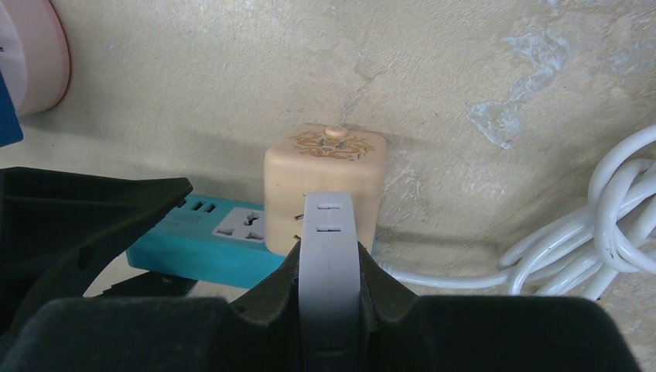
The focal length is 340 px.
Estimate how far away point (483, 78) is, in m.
0.173
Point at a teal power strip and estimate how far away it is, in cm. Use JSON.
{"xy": [203, 244], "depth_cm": 19.5}
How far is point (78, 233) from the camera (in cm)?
14.7
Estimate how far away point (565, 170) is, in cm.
18.7
